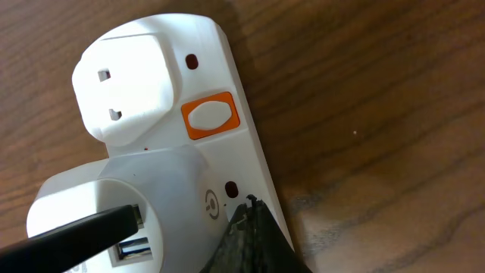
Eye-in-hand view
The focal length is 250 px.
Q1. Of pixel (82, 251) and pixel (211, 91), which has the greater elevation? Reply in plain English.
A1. Of pixel (82, 251) and pixel (211, 91), pixel (82, 251) is higher.

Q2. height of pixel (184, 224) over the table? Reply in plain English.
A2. Pixel (184, 224) is 5.4 cm above the table.

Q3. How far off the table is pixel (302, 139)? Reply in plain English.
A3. Measured up from the table, pixel (302, 139) is at 0.0 cm.

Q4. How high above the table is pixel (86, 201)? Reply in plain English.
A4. Measured up from the table, pixel (86, 201) is at 5.7 cm.

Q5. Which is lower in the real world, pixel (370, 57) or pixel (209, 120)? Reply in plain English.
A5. The one that's lower is pixel (370, 57).

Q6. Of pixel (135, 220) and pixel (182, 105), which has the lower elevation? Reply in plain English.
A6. Of pixel (135, 220) and pixel (182, 105), pixel (182, 105) is lower.

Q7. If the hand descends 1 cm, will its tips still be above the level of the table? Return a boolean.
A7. true

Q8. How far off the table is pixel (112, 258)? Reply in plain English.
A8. Relative to the table, the height of pixel (112, 258) is 5.8 cm.

